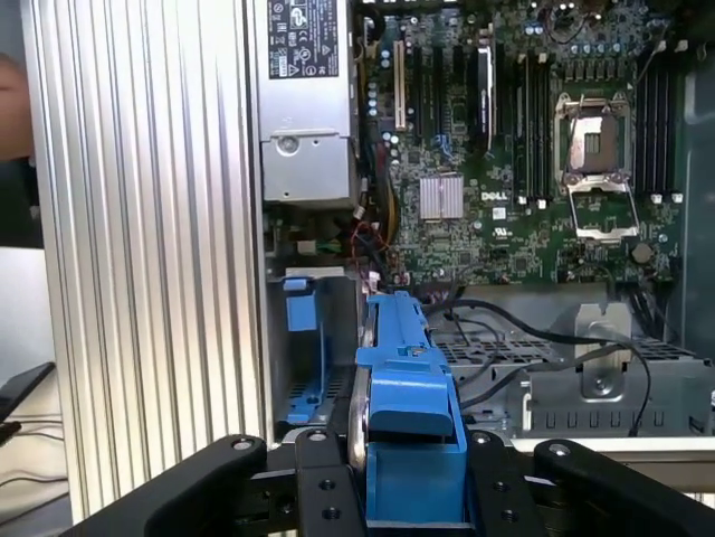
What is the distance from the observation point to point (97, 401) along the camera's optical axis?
1.703ft

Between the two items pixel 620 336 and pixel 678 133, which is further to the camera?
pixel 678 133

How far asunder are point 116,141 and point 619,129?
21.44 inches

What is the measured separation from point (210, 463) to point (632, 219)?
0.491m

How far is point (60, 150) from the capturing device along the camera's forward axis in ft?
1.622

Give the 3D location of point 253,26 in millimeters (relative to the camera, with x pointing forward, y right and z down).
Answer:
(308, -76, -174)

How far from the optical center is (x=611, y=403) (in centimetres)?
38.8

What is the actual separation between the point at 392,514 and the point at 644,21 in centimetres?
53.6

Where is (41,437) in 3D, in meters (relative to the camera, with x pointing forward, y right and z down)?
(0.633, -0.464, 0.244)

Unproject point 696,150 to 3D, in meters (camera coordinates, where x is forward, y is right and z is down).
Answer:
(0.432, 0.336, -0.120)

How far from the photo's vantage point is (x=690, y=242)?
17.42 inches

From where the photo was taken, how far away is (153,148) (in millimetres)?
492

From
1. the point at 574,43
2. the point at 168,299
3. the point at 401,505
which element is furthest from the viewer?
the point at 168,299

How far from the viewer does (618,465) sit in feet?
0.302

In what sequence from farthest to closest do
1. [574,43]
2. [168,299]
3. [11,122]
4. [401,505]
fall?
[11,122] → [168,299] → [574,43] → [401,505]

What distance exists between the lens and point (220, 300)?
1.652 feet

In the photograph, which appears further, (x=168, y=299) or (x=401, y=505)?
(x=168, y=299)

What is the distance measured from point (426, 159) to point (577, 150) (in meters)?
0.156

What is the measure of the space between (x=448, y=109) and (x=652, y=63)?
0.209m

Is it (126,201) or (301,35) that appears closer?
(301,35)

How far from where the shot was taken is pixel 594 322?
0.383 m

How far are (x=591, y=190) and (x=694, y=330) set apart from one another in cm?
17.5

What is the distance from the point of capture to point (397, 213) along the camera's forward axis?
0.408 metres
